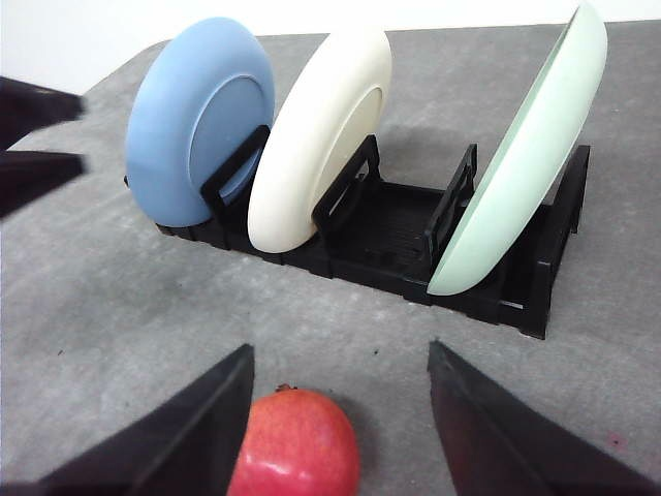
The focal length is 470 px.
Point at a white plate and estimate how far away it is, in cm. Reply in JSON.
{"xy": [334, 105], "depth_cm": 29.9}
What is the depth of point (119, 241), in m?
0.532
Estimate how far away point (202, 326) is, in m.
0.412
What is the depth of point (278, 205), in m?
0.323
